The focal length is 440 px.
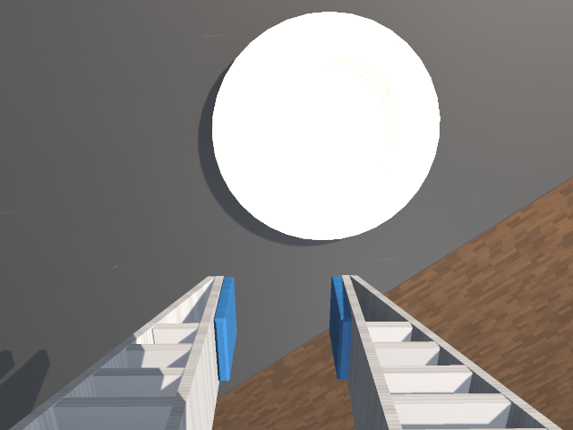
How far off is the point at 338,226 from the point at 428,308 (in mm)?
1230

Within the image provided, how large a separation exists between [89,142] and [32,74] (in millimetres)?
61

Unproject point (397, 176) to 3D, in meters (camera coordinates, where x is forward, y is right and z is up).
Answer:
(0.341, 0.086, 0.029)

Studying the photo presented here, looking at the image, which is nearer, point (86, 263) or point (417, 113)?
point (417, 113)

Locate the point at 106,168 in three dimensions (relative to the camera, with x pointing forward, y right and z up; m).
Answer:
(0.353, -0.144, 0.037)

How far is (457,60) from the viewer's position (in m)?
0.323

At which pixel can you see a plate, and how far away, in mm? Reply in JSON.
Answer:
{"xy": [326, 125], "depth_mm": 336}

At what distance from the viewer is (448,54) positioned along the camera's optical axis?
1.054 feet

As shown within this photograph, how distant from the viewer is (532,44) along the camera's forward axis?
0.318 meters

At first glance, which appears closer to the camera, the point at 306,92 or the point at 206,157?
the point at 306,92

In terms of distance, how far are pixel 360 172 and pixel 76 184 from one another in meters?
0.230

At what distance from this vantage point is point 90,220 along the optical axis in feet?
1.211

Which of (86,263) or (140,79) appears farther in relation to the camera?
(86,263)

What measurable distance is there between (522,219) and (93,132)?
1336 mm

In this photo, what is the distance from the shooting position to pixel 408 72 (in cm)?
31.0

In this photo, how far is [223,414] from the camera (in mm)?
1630

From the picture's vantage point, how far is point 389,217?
346mm

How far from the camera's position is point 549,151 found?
0.346 metres
